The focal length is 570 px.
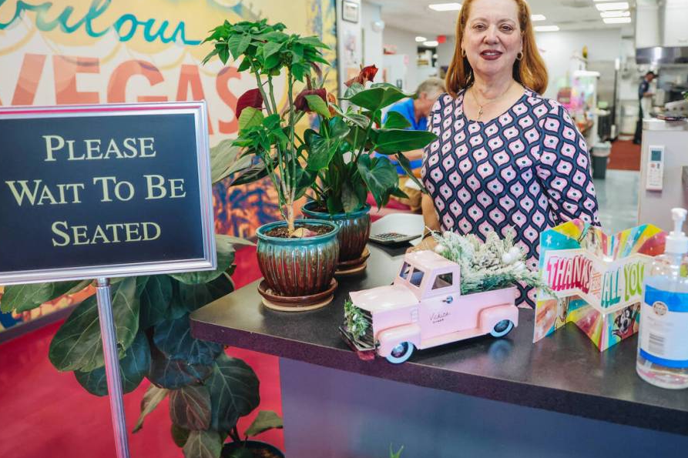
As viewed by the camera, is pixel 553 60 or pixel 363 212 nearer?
pixel 363 212

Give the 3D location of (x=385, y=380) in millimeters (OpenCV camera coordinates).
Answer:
(94, 344, 1299)

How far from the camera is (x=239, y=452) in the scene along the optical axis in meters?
1.87

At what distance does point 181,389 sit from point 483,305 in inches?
38.1

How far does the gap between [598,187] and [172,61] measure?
7.23m

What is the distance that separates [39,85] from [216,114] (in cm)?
158

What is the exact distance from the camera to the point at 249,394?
1738 millimetres

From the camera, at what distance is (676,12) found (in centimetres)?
820

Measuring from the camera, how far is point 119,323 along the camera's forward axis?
1.36m

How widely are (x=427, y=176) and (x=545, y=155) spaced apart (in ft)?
1.24

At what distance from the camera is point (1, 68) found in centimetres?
329

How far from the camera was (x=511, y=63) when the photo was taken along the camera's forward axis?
1.67 m

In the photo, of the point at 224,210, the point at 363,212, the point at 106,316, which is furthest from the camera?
the point at 224,210

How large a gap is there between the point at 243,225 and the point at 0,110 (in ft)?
14.0

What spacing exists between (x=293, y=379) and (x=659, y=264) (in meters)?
0.89

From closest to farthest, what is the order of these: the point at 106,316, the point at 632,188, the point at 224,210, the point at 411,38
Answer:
the point at 106,316
the point at 224,210
the point at 632,188
the point at 411,38

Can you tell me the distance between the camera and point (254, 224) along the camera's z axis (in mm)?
5486

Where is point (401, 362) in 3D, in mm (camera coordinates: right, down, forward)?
(102, 237, 1019)

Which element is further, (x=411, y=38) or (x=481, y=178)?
(x=411, y=38)

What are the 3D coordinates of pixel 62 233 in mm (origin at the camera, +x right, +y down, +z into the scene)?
(-549, 9, 1109)

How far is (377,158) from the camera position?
1437mm

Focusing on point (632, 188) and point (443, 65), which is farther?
point (443, 65)

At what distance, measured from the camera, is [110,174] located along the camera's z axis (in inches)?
43.8
